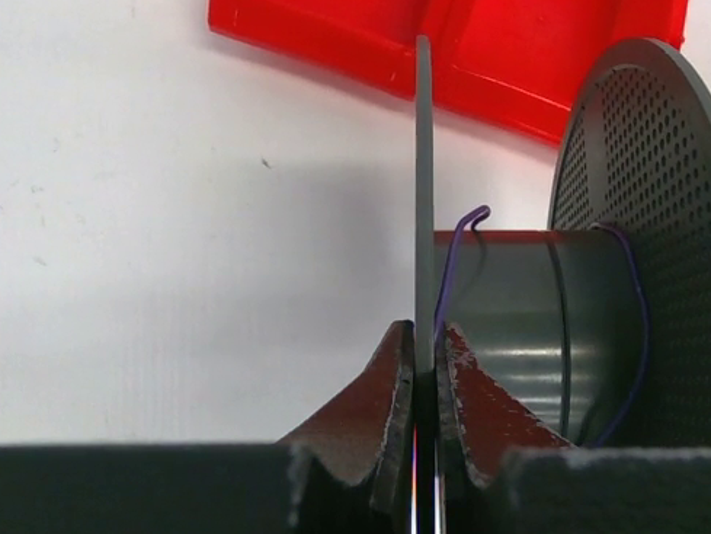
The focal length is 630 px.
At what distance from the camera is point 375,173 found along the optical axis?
1.221ft

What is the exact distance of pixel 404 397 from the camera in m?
0.10

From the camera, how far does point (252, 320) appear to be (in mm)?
359

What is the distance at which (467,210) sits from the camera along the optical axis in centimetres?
37.0

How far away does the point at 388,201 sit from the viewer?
0.37 m

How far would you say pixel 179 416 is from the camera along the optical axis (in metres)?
0.35

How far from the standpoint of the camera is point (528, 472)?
0.03 m

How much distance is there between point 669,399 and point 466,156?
9.57 inches

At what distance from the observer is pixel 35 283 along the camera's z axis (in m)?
0.36

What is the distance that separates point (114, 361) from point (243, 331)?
68 mm

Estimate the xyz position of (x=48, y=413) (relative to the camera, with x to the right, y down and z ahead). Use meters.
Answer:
(-0.157, 0.076, 0.350)

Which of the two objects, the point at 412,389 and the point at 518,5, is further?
the point at 518,5

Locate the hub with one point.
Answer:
(528, 325)

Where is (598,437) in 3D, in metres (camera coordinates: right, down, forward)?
(0.070, 0.049, 0.174)

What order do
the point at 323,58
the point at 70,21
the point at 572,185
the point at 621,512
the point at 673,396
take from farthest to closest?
the point at 70,21, the point at 323,58, the point at 572,185, the point at 673,396, the point at 621,512

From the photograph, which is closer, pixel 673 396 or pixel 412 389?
pixel 412 389

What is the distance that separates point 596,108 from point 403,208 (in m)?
0.17

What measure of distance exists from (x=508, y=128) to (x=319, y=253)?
5.09 inches
